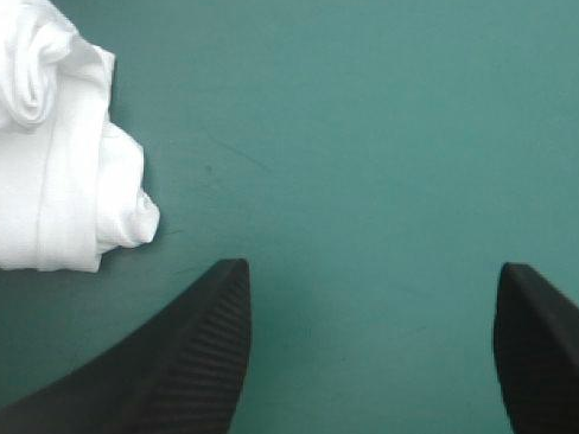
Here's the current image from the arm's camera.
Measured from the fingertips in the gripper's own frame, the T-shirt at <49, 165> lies 6.5 in left, 1.7 in down and 7.0 in forward.
